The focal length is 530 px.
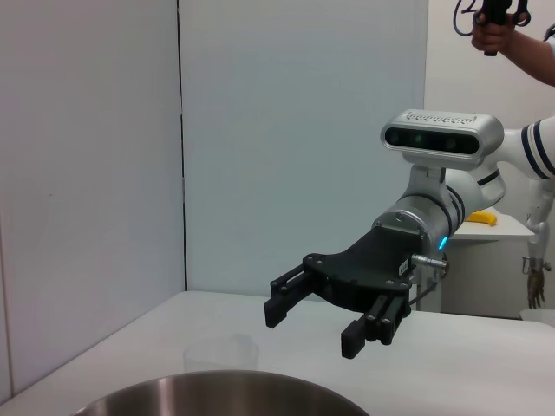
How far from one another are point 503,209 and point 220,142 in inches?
74.73

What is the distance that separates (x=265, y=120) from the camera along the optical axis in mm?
865

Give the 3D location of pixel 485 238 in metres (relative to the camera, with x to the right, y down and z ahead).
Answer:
(0.672, 0.090, 1.675)

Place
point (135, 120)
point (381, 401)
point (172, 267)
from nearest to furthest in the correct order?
point (381, 401) < point (135, 120) < point (172, 267)

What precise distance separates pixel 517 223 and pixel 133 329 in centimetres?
156.3

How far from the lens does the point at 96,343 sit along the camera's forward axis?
710mm

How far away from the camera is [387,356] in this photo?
0.664m

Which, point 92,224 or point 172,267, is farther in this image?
point 172,267

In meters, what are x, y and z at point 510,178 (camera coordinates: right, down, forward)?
(1.057, -0.142, 2.361)

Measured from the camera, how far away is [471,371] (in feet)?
2.043

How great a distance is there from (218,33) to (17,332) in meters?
0.542

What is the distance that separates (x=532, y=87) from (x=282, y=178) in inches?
74.85

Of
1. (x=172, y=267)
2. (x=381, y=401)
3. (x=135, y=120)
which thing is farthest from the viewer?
(x=172, y=267)

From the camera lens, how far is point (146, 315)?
2.689 feet

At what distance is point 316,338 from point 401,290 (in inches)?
15.05

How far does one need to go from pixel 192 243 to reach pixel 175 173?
13.0 centimetres

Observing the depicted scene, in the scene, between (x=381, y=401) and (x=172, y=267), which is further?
(x=172, y=267)

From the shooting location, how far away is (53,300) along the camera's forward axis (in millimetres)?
626

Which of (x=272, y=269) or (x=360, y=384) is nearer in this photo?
(x=360, y=384)

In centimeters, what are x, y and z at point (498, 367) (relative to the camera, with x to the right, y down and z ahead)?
(26.8, 18.7, 63.2)

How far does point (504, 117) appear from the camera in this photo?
2366mm

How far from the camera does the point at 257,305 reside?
0.866 meters

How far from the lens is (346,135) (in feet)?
2.736
